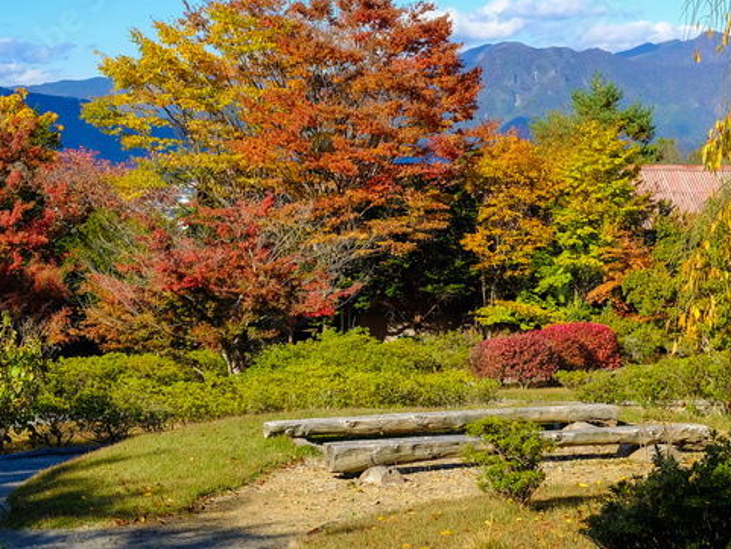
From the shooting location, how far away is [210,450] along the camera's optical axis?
12.8 metres

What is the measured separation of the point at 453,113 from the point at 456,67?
50.9 inches

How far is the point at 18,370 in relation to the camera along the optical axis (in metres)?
14.6

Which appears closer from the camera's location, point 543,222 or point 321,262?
point 321,262

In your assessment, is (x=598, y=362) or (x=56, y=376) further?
(x=598, y=362)

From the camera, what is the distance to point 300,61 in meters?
25.3

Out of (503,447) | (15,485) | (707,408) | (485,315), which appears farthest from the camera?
(485,315)

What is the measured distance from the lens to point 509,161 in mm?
27065

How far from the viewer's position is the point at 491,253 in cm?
2757

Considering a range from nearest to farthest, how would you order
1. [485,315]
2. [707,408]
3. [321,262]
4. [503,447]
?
[503,447] < [707,408] < [321,262] < [485,315]

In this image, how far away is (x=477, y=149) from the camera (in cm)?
2762

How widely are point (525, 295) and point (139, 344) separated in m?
11.6

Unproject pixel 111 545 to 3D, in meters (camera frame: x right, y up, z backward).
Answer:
(-2.25, -2.42, -9.47)

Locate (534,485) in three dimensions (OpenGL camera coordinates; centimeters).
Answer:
(150, -188, -902)

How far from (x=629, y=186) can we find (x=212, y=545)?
68.9ft

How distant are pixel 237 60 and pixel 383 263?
6417mm

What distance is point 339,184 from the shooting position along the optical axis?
25209 millimetres

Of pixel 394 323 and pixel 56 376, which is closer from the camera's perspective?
pixel 56 376

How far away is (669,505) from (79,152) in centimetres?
2315

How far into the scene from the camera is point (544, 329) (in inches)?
919

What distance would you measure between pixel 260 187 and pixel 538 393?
30.8 feet

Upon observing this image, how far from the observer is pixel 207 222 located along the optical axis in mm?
19664

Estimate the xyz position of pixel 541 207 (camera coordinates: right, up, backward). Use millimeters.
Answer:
(4912, 1863, -28178)
